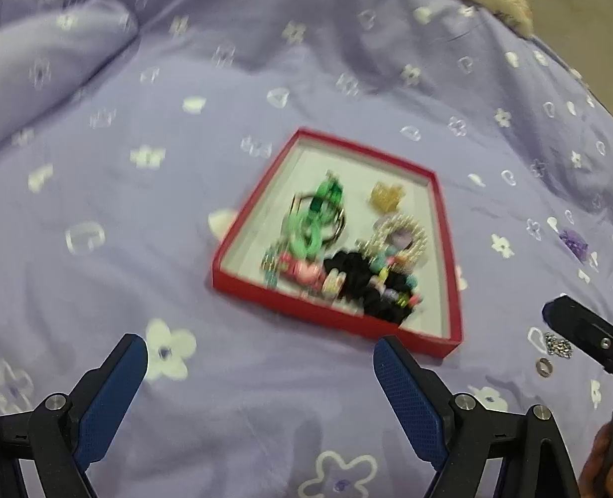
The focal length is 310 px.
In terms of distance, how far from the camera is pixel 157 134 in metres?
0.36

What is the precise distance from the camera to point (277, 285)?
0.26 metres

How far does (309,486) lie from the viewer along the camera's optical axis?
12.6cm

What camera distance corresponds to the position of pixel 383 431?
0.15 meters

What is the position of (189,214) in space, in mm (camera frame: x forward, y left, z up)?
(282, 112, 34)

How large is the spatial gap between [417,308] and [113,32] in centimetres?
68.5

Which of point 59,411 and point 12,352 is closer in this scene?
point 59,411

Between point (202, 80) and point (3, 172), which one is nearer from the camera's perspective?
point (3, 172)

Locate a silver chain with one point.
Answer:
(557,345)

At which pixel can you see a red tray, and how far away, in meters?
(327, 313), 0.226 meters

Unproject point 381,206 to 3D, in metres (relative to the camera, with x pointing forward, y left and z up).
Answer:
(0.358, -0.089, 0.050)

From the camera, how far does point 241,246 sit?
277 millimetres

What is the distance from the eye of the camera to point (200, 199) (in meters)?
0.30

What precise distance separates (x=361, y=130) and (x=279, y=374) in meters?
0.42

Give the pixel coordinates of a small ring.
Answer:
(544, 366)

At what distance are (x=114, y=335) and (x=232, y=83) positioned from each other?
1.517ft

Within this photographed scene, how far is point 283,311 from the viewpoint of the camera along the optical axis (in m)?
0.23

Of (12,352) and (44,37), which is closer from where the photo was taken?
(12,352)

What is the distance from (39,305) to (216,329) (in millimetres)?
146

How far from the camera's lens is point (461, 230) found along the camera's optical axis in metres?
0.38
